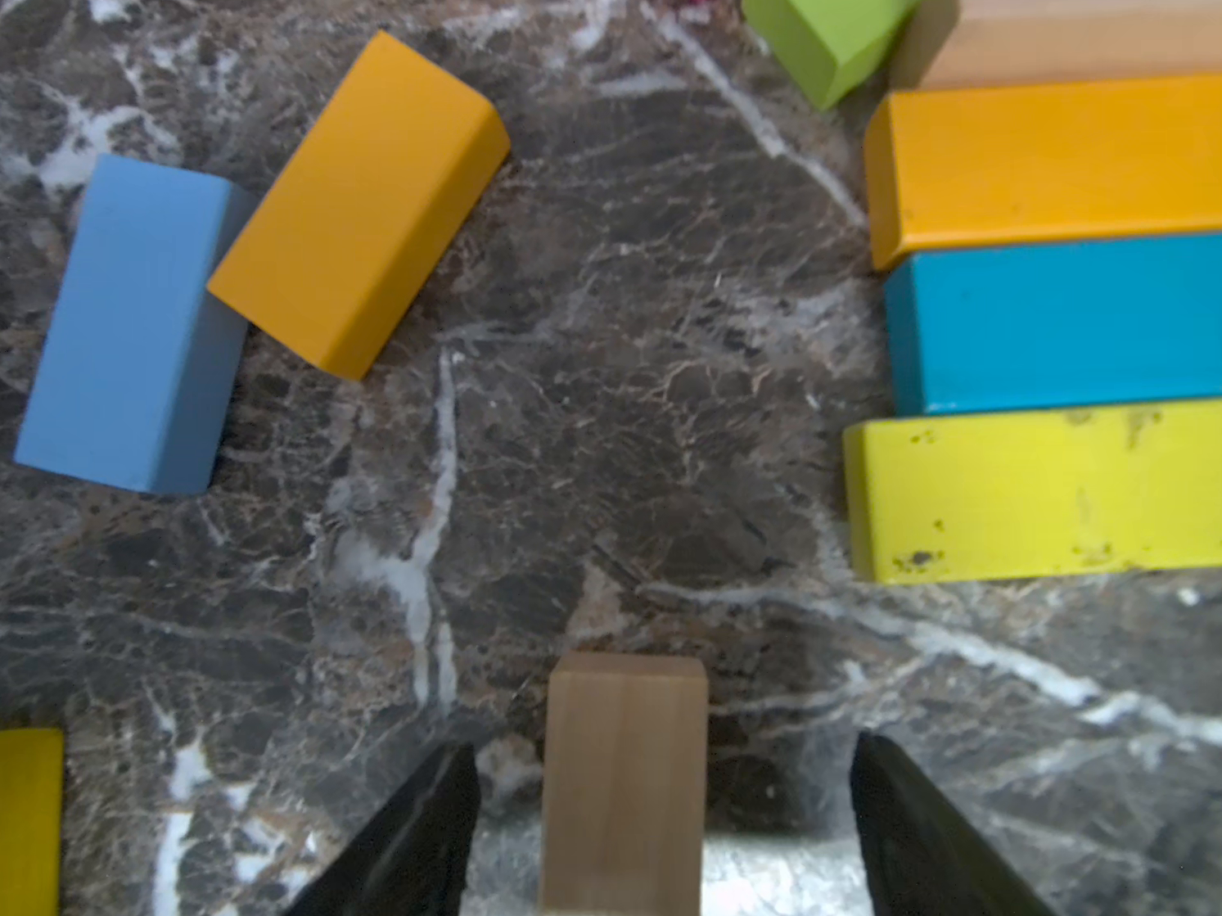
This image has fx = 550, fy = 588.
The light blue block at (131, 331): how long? 6.0cm
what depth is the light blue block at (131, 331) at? 10.8cm
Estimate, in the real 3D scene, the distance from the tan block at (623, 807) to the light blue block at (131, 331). 12.7cm
